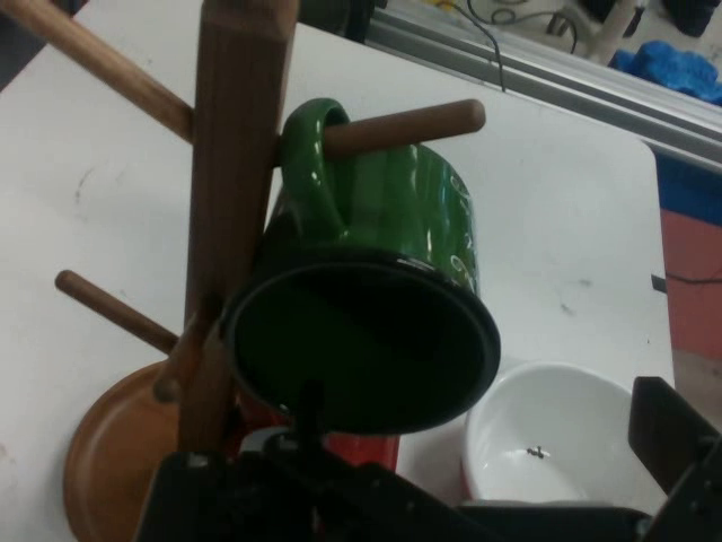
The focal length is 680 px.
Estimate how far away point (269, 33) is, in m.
0.17
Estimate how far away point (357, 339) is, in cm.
26.3
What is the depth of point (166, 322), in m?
0.48
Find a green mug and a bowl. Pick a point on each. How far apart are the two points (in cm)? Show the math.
Green mug: at (359, 304), depth ≈ 26.3 cm
Bowl: at (545, 439), depth ≈ 47.8 cm
Offset across the image ≈ 16.6 cm
Depth offset = 47.8 - 26.3 = 21.5 cm
Total distance = √(offset across the image² + depth offset²) = √(16.6² + 21.5²) = 27.2 cm
